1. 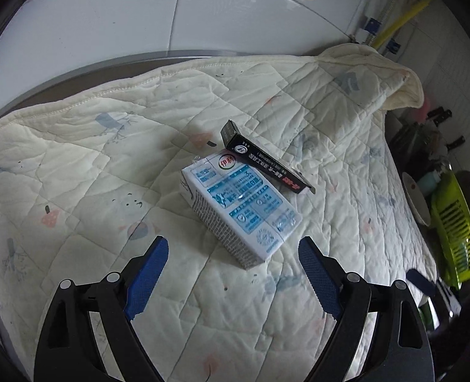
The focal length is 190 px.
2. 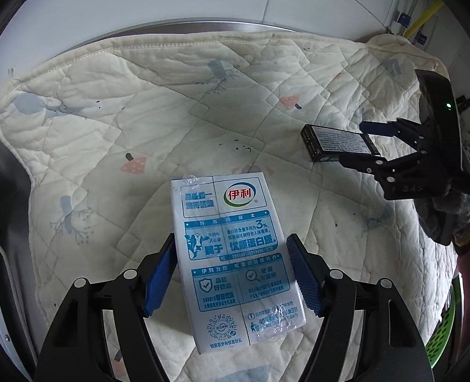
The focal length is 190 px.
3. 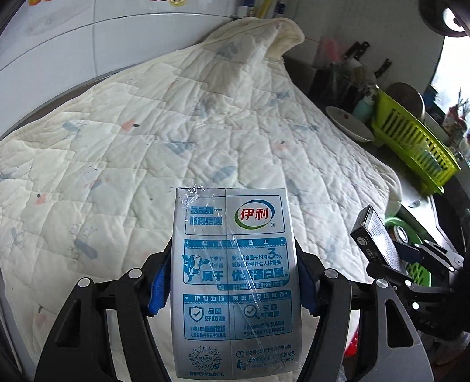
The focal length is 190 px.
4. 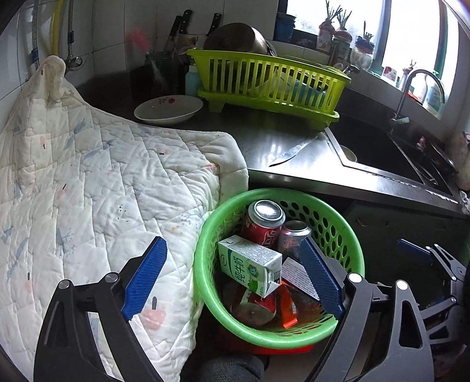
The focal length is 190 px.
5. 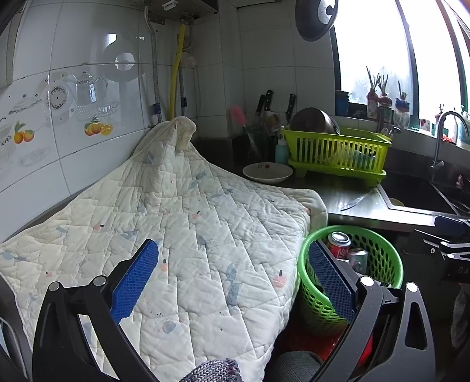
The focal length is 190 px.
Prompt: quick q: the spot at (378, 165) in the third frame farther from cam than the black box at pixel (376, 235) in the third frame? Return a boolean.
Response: True

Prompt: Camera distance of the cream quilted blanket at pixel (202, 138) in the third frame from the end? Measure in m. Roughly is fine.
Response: In camera coordinates, the cream quilted blanket at pixel (202, 138) in the third frame from the end has a depth of 0.32 meters.

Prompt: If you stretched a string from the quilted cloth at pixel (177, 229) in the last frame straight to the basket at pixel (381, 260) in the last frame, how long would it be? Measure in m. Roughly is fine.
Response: Measured in 3D, the distance from the quilted cloth at pixel (177, 229) in the last frame to the basket at pixel (381, 260) in the last frame is 0.54 meters.

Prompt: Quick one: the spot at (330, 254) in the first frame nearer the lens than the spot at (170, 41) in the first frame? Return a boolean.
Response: False

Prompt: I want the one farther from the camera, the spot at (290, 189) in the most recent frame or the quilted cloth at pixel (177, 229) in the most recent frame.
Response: As for the spot at (290, 189) in the most recent frame and the quilted cloth at pixel (177, 229) in the most recent frame, the farther away is the spot at (290, 189) in the most recent frame.

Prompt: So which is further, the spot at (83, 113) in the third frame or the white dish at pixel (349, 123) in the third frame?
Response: Of the spot at (83, 113) in the third frame and the white dish at pixel (349, 123) in the third frame, the one with the larger depth is the white dish at pixel (349, 123) in the third frame.

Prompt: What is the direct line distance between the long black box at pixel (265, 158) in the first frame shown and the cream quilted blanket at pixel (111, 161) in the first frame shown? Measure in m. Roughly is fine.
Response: The Euclidean distance from the long black box at pixel (265, 158) in the first frame shown to the cream quilted blanket at pixel (111, 161) in the first frame shown measures 0.17 meters.

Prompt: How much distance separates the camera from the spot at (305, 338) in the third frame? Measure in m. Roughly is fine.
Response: The camera is separated from the spot at (305, 338) in the third frame by 0.14 meters.

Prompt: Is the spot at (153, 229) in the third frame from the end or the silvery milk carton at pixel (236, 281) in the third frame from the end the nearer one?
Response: The nearer to the camera, of the spot at (153, 229) in the third frame from the end and the silvery milk carton at pixel (236, 281) in the third frame from the end, is the silvery milk carton at pixel (236, 281) in the third frame from the end.

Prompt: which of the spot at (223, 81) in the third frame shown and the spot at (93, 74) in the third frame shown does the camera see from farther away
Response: Comparing the spot at (93, 74) in the third frame shown and the spot at (223, 81) in the third frame shown, the more distant object is the spot at (223, 81) in the third frame shown.

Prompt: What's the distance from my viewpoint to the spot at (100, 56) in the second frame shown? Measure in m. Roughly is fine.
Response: Seen from the camera, the spot at (100, 56) in the second frame shown lies at a depth of 0.09 meters.

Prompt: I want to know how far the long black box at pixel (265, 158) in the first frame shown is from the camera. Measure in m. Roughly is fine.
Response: The range from the camera to the long black box at pixel (265, 158) in the first frame shown is 0.18 meters.

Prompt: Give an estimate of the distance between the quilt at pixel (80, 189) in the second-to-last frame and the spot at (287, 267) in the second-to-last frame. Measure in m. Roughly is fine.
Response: The spot at (287, 267) in the second-to-last frame lies at a distance from the quilt at pixel (80, 189) in the second-to-last frame of about 0.39 meters.

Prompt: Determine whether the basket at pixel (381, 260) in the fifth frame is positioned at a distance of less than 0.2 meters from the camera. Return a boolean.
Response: False

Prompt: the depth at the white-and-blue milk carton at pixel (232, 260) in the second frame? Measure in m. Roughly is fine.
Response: Measured from the camera, the white-and-blue milk carton at pixel (232, 260) in the second frame is 0.10 meters away.

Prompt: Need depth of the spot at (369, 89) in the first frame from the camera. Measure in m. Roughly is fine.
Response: The scene depth at the spot at (369, 89) in the first frame is 0.22 meters.

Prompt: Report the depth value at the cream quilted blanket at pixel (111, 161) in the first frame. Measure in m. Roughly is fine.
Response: The cream quilted blanket at pixel (111, 161) in the first frame lies at roughly 0.18 meters from the camera.

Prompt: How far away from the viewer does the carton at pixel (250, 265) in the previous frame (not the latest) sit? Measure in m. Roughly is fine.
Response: The camera is separated from the carton at pixel (250, 265) in the previous frame (not the latest) by 0.26 meters.

